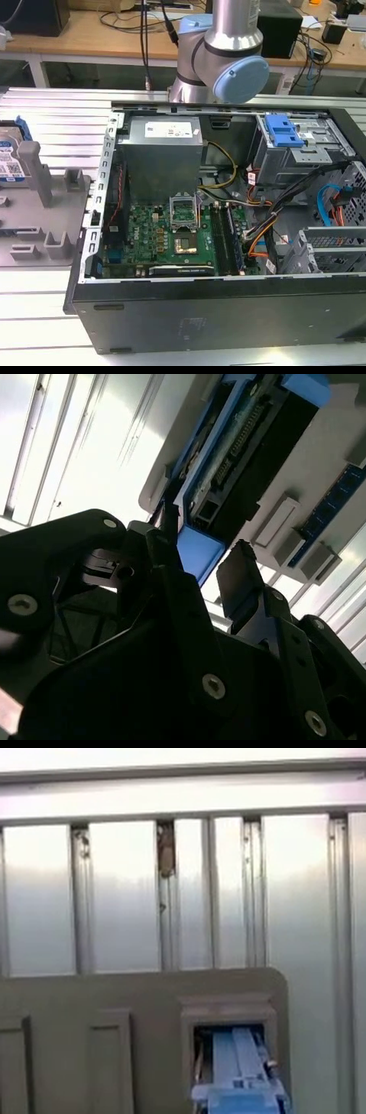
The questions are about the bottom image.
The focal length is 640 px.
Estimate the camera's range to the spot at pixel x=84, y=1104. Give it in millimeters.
290 mm
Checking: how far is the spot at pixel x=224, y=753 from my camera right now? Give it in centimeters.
29.2 cm
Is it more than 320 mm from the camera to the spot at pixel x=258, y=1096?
no
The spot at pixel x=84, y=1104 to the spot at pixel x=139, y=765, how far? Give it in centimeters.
15.7 cm
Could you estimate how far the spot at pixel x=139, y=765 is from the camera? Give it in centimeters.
29.4 cm
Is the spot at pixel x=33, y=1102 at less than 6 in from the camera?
no
